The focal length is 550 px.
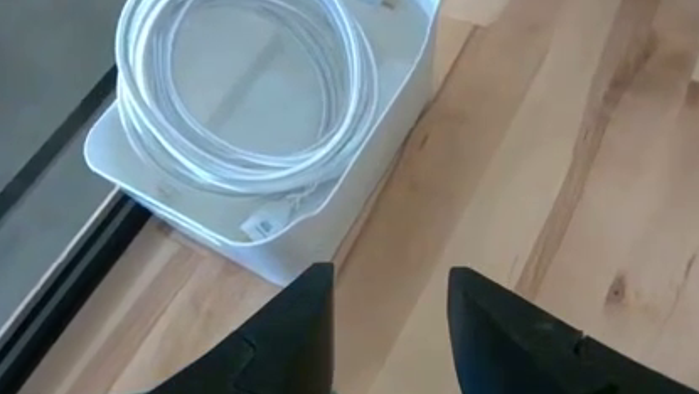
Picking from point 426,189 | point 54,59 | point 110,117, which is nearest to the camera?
point 110,117

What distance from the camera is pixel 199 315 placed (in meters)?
0.337

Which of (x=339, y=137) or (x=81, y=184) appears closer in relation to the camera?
(x=339, y=137)

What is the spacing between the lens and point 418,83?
33.6cm

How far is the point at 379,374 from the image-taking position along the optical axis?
0.985ft

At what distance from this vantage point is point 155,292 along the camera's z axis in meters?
0.350

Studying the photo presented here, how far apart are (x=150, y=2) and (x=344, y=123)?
12.4 centimetres

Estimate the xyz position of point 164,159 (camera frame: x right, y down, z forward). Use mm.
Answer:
(-103, -21, 302)

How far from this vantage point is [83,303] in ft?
1.157

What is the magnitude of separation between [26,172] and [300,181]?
1391 millimetres

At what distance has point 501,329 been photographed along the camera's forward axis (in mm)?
78

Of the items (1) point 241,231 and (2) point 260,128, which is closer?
(1) point 241,231

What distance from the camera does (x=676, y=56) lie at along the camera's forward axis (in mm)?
354

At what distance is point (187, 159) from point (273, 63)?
0.125 metres

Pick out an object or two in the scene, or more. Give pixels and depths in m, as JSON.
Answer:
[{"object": "white coil", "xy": [245, 61], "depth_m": 0.383}]

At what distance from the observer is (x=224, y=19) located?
340mm

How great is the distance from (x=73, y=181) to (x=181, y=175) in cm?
123.1

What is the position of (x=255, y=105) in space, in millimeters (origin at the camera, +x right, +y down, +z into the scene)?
(-67, -65, 388)
